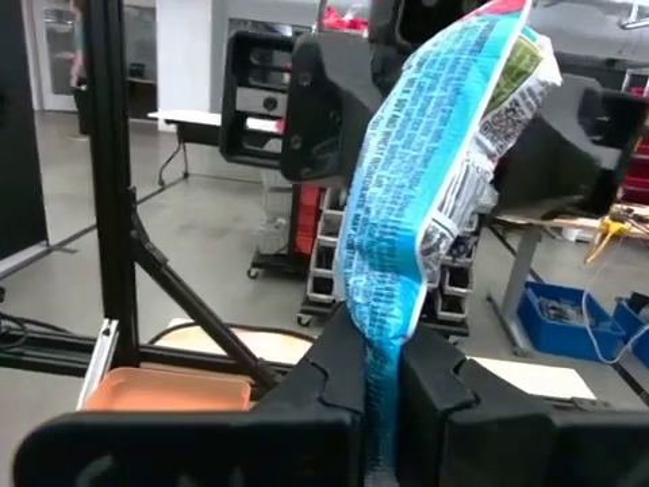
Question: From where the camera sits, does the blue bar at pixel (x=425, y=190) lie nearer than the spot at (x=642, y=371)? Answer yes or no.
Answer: yes

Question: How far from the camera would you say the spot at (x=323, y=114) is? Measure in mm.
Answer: 166 millimetres

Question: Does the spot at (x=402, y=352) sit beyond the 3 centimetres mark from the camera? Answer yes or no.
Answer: yes

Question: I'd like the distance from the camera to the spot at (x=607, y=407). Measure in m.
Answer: 0.657 metres

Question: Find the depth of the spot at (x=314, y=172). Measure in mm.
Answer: 173 millimetres

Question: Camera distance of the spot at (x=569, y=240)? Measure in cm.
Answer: 423.2 centimetres

